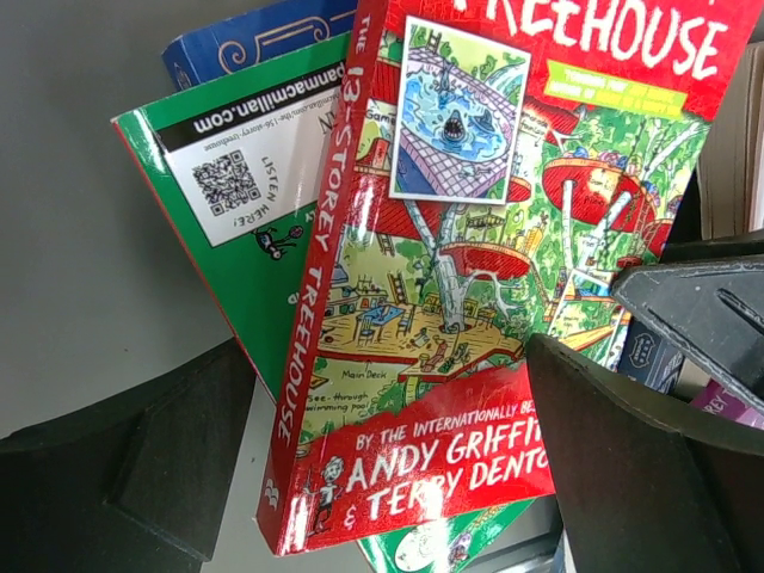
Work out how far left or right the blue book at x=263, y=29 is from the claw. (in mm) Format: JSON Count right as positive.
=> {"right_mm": -34}
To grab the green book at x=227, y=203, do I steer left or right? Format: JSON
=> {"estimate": "left"}
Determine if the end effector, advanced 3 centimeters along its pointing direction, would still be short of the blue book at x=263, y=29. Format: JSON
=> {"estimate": true}
